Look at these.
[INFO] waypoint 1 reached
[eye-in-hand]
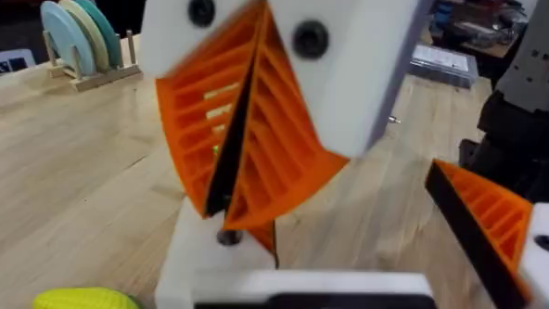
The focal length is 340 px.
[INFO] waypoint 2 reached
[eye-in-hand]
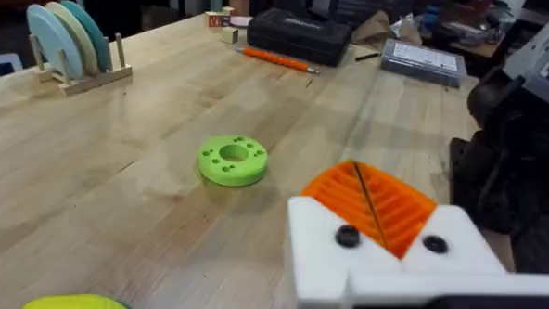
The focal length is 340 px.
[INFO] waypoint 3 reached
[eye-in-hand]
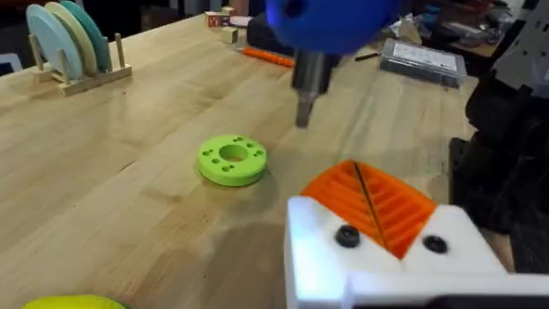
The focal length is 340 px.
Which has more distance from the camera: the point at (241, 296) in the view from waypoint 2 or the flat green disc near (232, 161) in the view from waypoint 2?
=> The flat green disc near (232, 161) in the view from waypoint 2.
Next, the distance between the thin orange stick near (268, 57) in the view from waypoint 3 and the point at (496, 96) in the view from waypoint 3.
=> 476 millimetres.
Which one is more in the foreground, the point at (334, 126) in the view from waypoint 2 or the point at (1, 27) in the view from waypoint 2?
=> The point at (334, 126) in the view from waypoint 2.
